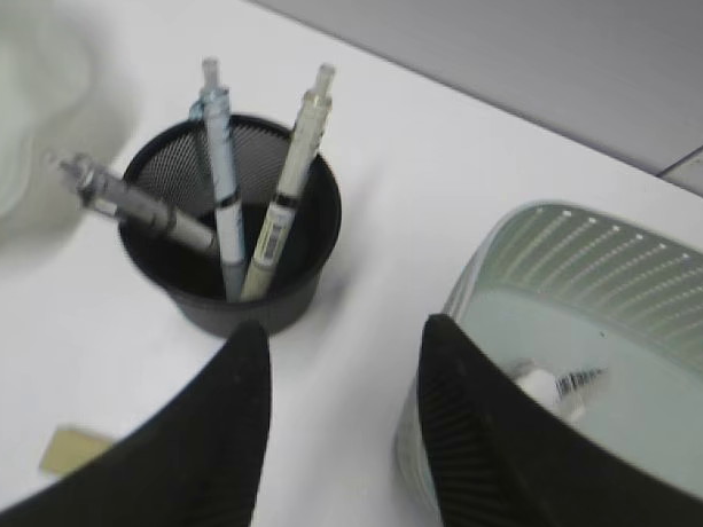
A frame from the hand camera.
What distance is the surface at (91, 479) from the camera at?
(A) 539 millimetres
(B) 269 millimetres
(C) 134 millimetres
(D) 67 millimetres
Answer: D
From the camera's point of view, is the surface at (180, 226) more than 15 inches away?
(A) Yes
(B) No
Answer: B
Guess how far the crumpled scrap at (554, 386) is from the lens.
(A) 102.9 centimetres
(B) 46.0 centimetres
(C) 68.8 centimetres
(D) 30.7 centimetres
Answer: D
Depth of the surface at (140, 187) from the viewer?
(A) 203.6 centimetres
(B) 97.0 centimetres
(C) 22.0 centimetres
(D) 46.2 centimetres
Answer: C
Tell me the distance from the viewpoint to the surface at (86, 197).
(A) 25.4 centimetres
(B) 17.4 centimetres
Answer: B
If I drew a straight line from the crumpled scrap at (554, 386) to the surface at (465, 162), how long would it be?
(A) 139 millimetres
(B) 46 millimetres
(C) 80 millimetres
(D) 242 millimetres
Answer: A
